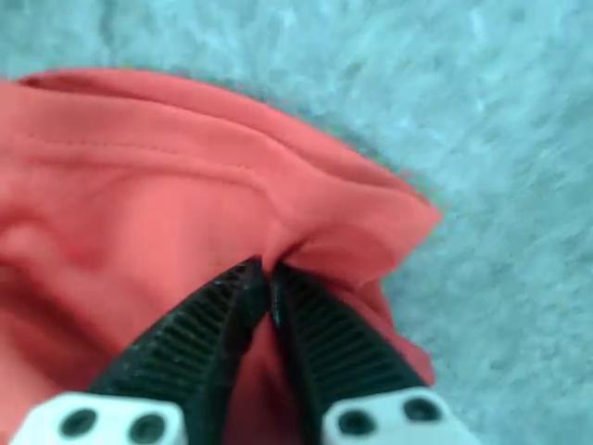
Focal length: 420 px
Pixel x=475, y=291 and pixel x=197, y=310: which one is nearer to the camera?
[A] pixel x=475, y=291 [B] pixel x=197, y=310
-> [B]
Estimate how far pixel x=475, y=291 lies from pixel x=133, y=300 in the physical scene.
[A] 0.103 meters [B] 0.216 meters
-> [A]
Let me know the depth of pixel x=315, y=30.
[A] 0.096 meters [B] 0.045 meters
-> [A]
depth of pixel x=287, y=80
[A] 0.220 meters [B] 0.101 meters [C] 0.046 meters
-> [B]
